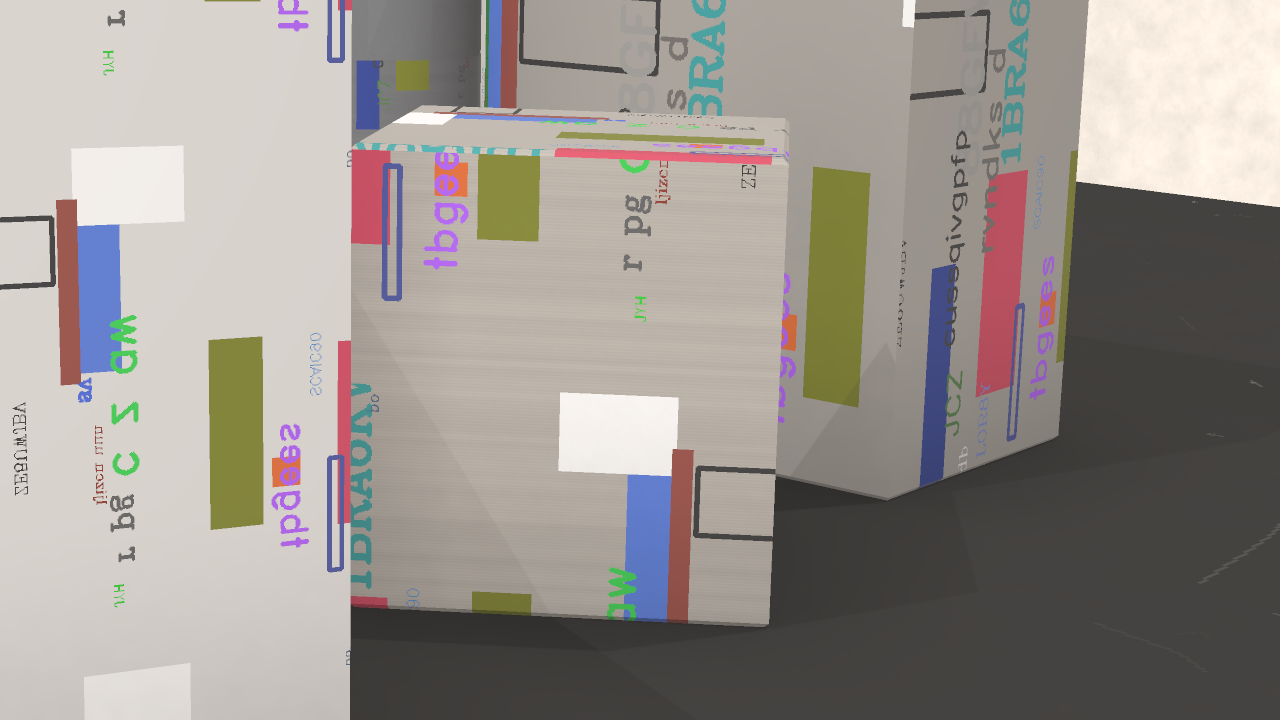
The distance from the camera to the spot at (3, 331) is 9.5 in.
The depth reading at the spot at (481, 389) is 13.2 in.
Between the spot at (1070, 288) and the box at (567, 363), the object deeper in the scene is the spot at (1070, 288).
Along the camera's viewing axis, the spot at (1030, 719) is 12.1 in out.
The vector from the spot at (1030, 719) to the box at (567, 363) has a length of 3.4 in.
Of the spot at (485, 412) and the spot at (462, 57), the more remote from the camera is the spot at (462, 57).
